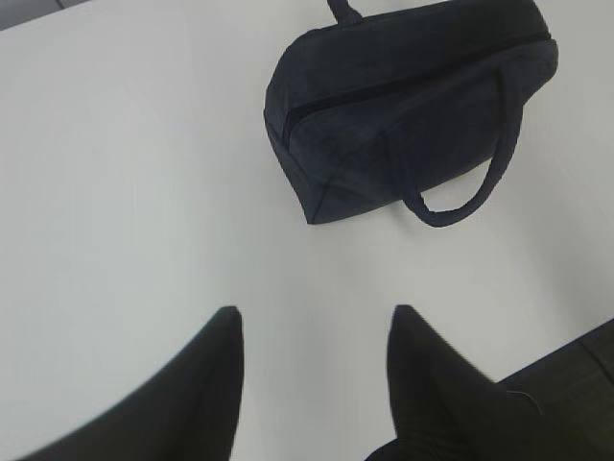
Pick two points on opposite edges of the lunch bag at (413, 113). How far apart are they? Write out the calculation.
Physical span: about 21.6 cm
Endpoints: (264, 113), (522, 113)
Span in the image = 522 - 264 = 258 px
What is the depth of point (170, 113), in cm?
51.9
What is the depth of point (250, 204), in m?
0.499
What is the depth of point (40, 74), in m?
0.521
